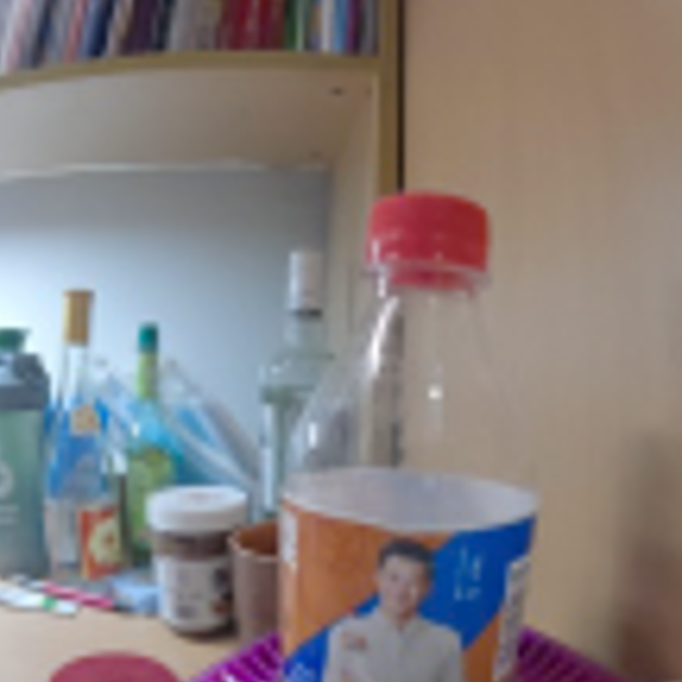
Please estimate how far the red cap at column 432, row 243 lies from the label at column 407, row 584. I need it in inches. Number only. -> 2.6
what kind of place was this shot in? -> a wooden desk with a shelf above
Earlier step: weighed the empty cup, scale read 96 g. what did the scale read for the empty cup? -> The scale read 96 g for the empty cup.
Let me know the depth of the surface at column 262, row 9. I need it in inches. Number only. -> 19.1
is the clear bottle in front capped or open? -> capped
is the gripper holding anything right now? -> No gripper is visible in the frame, so I can't see it holding anything.
